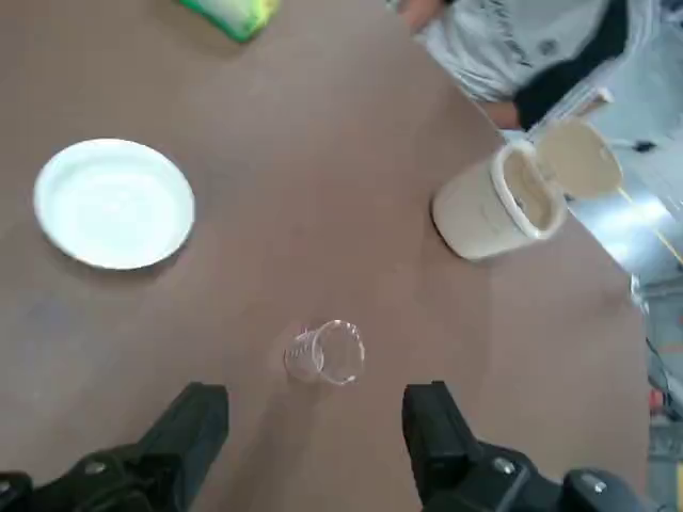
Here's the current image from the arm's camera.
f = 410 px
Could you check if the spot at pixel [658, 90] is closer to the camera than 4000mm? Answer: yes
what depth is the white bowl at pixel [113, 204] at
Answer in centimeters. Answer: The camera is 35.9cm from the white bowl at pixel [113, 204].
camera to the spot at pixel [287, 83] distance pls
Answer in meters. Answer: Roughly 0.547m.
